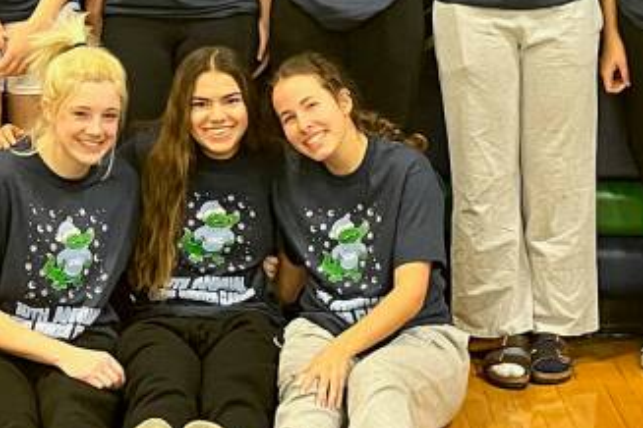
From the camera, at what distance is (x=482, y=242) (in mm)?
3681

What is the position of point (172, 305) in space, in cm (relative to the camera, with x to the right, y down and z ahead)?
(-29, 17, 338)

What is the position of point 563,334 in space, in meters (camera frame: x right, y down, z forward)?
(0.51, 0.25, 3.71)

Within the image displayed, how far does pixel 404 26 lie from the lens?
3602mm

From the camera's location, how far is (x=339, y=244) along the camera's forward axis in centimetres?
335

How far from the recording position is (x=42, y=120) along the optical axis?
3.27 meters

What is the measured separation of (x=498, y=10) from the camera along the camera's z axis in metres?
3.59

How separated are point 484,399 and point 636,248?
60 cm

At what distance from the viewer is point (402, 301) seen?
3261mm

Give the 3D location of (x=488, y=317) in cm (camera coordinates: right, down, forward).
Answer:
(35, 22, 370)

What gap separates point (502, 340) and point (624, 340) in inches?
14.6

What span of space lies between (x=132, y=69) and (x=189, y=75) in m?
0.32

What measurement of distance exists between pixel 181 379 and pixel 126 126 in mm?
634

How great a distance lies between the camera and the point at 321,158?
10.8 ft

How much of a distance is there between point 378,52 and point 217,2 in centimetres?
35

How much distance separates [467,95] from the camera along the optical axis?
3624mm

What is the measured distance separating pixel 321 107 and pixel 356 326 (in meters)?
0.41

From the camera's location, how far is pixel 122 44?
361cm

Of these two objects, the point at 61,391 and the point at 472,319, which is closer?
the point at 61,391

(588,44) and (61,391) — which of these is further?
(588,44)
